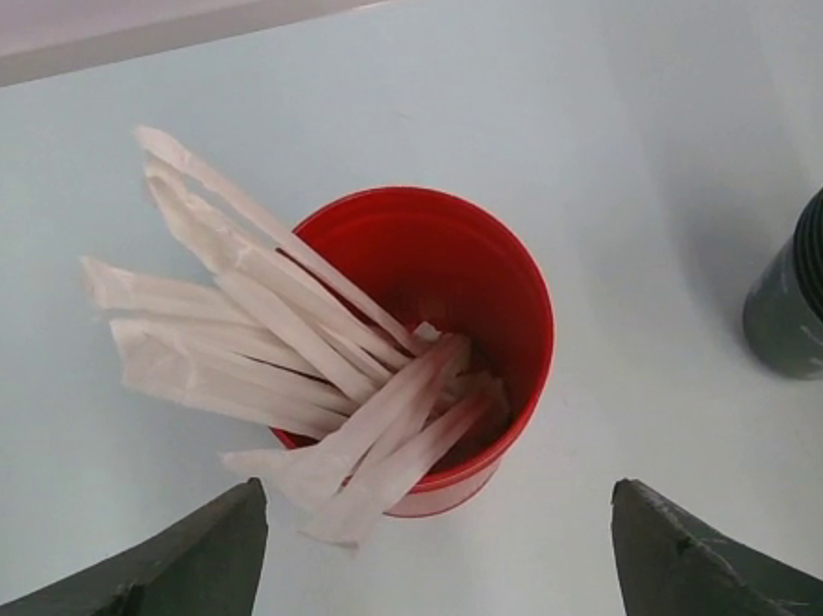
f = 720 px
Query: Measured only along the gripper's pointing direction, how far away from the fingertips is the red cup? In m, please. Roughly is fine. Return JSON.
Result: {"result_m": 0.16}
